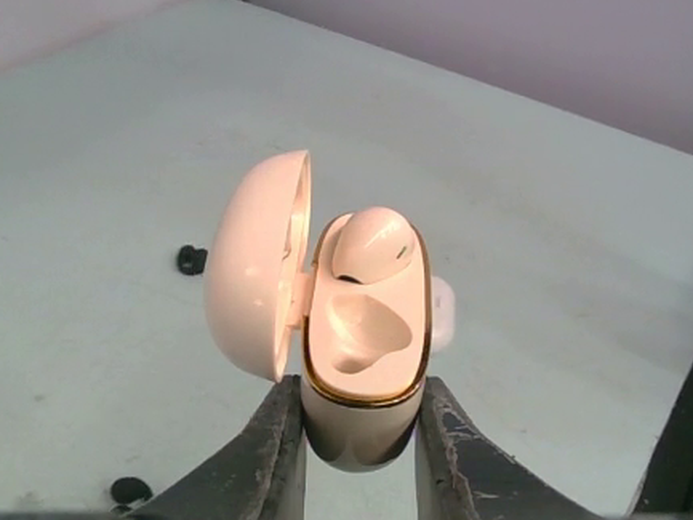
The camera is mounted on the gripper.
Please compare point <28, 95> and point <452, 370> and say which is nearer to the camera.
point <452, 370>
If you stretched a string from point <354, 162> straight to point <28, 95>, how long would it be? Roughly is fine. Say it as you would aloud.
three hundred thirty-four millimetres
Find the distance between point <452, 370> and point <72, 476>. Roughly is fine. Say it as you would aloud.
two hundred thirty-three millimetres
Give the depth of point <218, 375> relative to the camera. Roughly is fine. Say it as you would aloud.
four hundred thirty-three millimetres
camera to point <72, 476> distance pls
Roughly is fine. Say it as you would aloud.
three hundred seventy-four millimetres
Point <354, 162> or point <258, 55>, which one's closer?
point <354, 162>
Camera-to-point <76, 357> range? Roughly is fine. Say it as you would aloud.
four hundred forty millimetres
